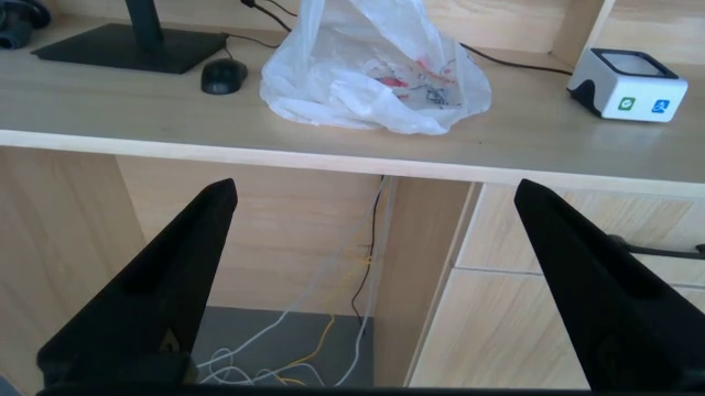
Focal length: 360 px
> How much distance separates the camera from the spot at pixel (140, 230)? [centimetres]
109.0
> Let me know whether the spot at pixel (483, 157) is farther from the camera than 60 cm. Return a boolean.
False
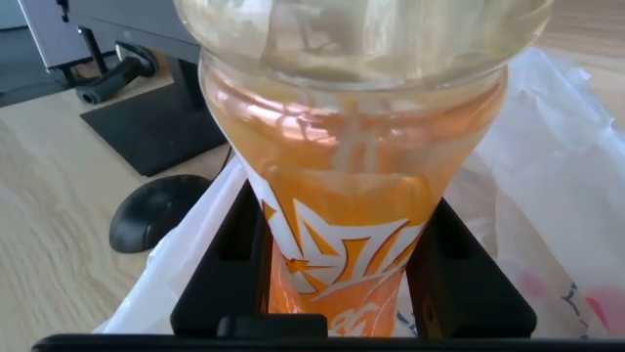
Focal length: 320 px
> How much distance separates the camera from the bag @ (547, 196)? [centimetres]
16.6
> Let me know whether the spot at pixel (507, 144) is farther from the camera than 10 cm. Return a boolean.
True
